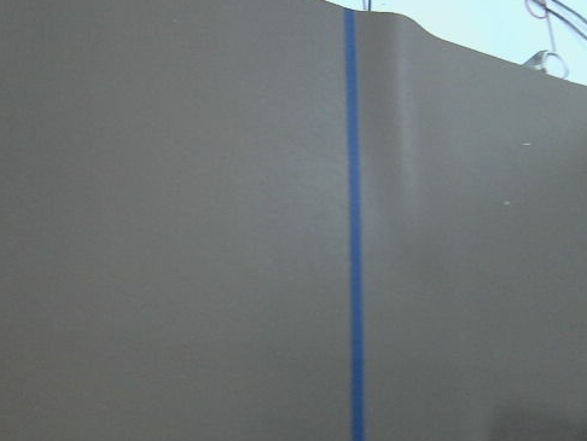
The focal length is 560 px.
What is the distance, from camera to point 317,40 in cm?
49.6

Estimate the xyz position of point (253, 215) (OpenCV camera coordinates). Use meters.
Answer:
(-0.030, -0.003, 0.408)

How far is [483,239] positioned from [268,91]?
223 millimetres

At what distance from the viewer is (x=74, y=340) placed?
0.326 meters

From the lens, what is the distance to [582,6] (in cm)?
88.6

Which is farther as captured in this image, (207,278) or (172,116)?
(172,116)

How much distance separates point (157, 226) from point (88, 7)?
17.5 centimetres

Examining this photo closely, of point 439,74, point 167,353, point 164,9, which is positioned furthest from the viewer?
point 439,74

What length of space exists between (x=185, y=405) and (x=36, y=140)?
19.5cm

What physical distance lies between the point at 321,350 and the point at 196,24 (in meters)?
0.271

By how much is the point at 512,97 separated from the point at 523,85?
0.026 metres

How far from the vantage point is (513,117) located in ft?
1.865

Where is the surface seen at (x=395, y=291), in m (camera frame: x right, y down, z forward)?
(0.079, 0.055, 0.436)

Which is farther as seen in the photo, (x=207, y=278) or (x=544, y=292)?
(x=544, y=292)

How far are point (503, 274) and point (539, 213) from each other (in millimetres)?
86

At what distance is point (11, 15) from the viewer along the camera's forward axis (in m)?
0.386

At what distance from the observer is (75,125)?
0.376m

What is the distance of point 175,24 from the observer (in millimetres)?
440

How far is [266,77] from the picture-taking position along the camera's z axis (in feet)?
1.502

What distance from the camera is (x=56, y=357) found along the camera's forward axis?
31.9 cm

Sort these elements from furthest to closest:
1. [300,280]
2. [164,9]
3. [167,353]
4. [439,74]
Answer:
[439,74], [164,9], [300,280], [167,353]

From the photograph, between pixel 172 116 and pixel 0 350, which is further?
pixel 172 116

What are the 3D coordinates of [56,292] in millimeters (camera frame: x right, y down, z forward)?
(-143, 44, 331)
